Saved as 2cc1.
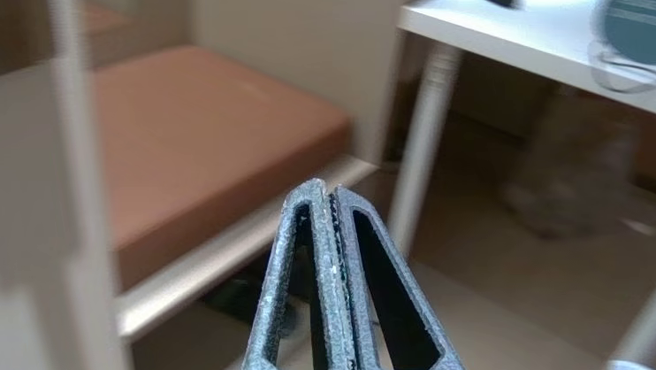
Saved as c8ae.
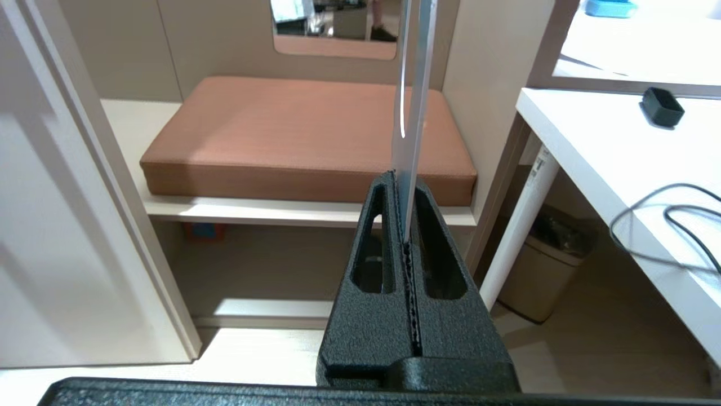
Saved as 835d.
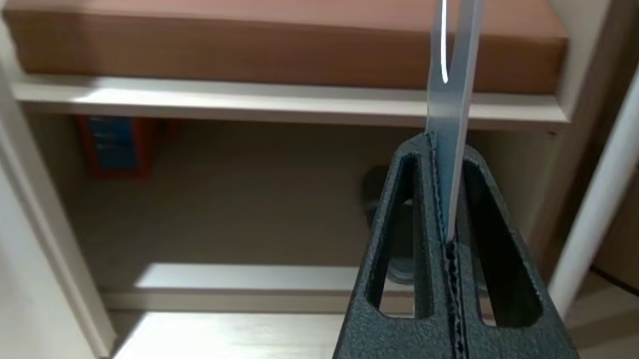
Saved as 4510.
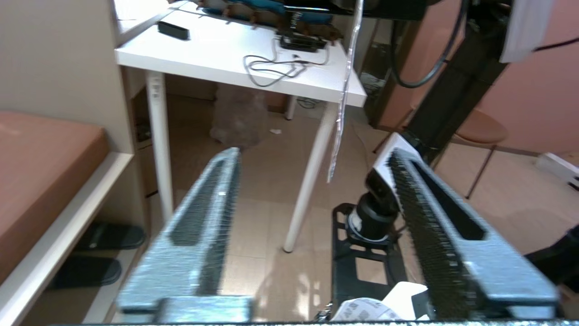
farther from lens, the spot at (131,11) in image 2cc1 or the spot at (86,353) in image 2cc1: spot at (131,11) in image 2cc1
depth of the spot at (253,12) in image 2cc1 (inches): 44.7
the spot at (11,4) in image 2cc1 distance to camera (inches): 12.0
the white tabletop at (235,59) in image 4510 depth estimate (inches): 29.0
